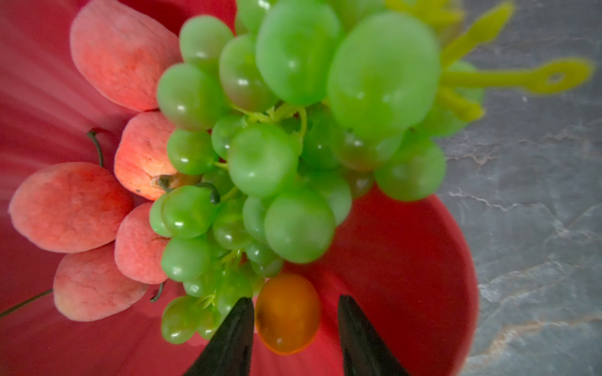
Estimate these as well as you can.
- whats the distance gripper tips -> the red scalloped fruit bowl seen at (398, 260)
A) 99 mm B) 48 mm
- B)
